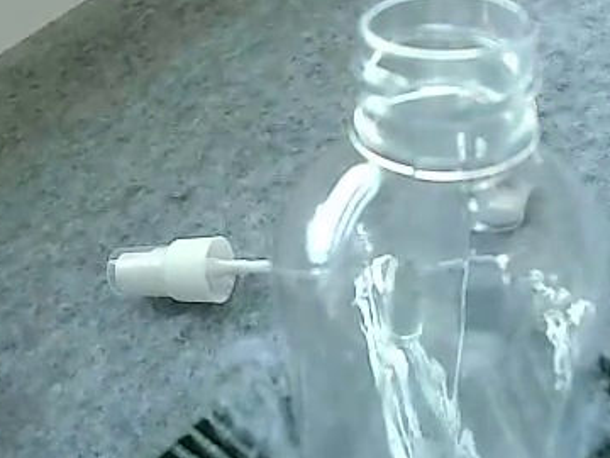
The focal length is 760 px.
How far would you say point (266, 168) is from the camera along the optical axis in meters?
0.304

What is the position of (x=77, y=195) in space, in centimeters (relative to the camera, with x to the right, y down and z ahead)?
(-9.7, -1.4, 33.1)

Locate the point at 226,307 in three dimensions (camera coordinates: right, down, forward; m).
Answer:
(-0.027, 0.027, 0.259)

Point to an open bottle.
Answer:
(441, 324)

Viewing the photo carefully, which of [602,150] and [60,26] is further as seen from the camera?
[60,26]

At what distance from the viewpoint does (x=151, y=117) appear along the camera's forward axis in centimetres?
35.6

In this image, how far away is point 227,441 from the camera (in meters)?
0.112

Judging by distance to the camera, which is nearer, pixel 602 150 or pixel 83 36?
pixel 602 150

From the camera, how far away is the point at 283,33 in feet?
1.223

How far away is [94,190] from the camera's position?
12.98 inches

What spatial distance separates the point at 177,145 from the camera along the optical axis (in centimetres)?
33.5

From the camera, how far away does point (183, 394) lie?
23.9cm

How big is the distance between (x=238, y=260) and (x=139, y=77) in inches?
6.59

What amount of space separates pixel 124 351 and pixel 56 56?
0.224 meters

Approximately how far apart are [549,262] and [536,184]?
1.34 inches

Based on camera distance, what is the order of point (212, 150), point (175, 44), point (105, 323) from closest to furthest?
point (105, 323)
point (212, 150)
point (175, 44)

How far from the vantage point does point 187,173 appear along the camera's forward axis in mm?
318

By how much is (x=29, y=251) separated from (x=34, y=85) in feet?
0.427
